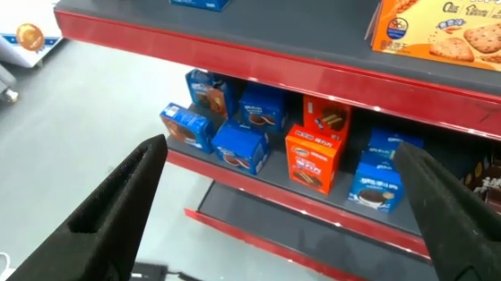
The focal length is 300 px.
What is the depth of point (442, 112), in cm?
29.9
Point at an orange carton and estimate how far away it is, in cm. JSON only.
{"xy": [314, 149], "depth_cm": 55.5}
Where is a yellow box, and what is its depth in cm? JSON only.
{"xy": [481, 34], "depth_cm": 26.1}
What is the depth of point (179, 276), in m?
1.137
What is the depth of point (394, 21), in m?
0.283
